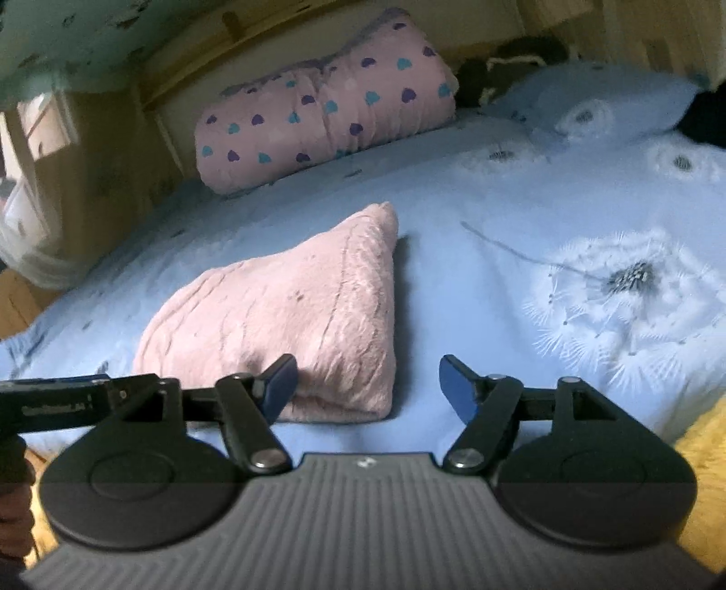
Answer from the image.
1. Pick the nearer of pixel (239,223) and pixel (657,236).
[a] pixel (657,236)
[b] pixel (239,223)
a
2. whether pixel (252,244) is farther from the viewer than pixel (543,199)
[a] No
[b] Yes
b
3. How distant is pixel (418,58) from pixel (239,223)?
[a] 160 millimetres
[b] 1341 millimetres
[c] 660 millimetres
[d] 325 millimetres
c
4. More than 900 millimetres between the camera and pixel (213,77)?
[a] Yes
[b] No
a
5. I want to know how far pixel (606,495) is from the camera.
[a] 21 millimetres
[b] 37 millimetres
b
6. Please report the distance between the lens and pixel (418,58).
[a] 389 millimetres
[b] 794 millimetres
b
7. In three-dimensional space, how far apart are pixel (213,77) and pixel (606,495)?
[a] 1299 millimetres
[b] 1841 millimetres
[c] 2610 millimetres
b
